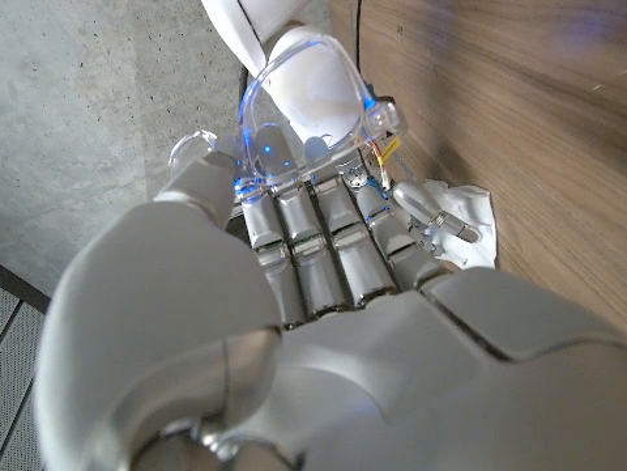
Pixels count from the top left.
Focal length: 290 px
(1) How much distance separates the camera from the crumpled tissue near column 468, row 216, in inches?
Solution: 15.8 in.
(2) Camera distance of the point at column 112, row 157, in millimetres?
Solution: 953 mm.
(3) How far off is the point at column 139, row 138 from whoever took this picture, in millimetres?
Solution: 932 mm.
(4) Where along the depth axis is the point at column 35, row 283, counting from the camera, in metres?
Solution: 1.215 m.
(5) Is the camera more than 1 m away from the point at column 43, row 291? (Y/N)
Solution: Y.
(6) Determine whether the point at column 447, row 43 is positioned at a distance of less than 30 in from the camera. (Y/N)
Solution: Y.
